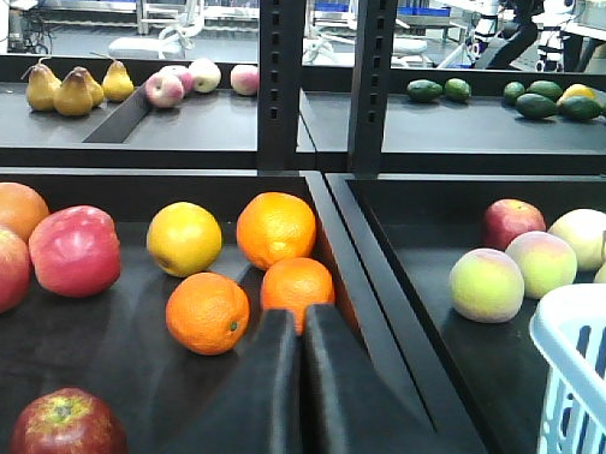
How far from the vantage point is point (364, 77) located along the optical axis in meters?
0.781

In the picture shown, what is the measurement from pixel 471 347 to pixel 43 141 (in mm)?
854

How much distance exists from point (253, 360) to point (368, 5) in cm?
71.7

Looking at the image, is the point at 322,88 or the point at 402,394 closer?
the point at 402,394

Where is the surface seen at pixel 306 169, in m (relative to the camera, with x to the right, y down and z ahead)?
(0.005, -0.089, 0.920)

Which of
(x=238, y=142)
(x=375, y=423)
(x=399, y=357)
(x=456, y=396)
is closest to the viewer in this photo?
(x=375, y=423)

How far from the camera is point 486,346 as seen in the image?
59.7 centimetres

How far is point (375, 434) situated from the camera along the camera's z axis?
0.073m

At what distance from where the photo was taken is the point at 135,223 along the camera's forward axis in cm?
81.0

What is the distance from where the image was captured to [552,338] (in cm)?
34.8

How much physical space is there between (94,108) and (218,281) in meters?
0.922

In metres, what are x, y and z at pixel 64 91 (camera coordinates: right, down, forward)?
(-0.485, -0.276, 1.204)

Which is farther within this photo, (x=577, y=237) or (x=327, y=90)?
(x=327, y=90)

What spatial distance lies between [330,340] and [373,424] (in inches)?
1.09

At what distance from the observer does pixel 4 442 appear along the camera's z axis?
1.472ft

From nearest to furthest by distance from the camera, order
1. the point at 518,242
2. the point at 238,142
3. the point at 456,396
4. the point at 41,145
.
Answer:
the point at 456,396 < the point at 518,242 < the point at 41,145 < the point at 238,142

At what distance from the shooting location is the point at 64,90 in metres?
1.204

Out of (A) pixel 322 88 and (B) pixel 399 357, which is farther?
(A) pixel 322 88

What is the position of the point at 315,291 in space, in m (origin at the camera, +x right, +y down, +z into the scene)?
(0.012, 0.060, 0.558)

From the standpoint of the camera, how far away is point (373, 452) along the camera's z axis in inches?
2.68

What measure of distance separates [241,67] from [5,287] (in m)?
1.019

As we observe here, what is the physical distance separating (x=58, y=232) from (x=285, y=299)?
23.3 cm

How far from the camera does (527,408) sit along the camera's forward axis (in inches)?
20.52
